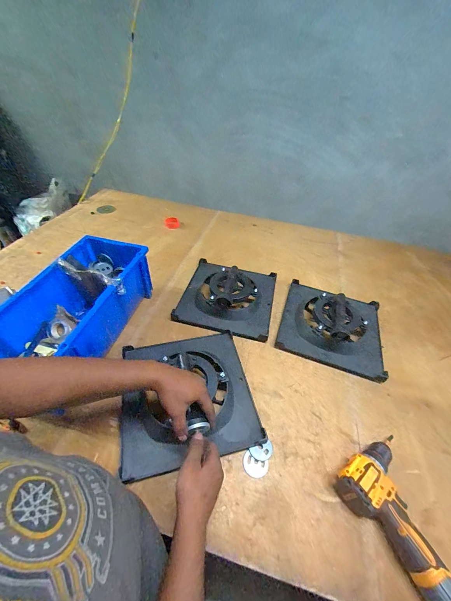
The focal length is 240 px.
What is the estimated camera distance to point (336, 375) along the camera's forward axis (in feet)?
2.08

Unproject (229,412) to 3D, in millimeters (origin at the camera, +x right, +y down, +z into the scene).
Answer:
(9, 245, 525)

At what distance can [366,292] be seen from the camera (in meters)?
0.85

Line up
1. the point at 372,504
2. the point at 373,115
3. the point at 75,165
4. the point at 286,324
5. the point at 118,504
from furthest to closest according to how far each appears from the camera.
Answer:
the point at 75,165 → the point at 373,115 → the point at 286,324 → the point at 372,504 → the point at 118,504

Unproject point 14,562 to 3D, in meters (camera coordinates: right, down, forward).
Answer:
(-0.153, 0.190, 0.174)

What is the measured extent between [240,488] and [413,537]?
28.6 cm

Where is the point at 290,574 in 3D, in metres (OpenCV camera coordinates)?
(0.104, 0.438, 0.383)

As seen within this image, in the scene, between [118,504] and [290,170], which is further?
[290,170]

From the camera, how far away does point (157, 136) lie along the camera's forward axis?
946 mm

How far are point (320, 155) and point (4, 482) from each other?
1.19 metres

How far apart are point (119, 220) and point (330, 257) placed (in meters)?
0.89

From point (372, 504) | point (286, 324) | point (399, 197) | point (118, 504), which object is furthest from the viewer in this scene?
point (399, 197)

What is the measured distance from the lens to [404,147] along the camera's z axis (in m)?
0.86

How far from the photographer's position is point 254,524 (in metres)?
0.42

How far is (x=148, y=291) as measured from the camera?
2.409 feet

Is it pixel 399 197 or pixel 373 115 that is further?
pixel 399 197

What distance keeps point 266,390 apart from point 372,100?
1003mm

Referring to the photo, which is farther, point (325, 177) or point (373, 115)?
point (325, 177)

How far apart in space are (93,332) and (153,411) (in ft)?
0.71

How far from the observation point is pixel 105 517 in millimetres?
268

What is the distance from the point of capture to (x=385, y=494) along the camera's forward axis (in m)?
0.43

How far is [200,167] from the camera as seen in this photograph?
3.558 feet

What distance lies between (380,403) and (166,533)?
53.6 cm
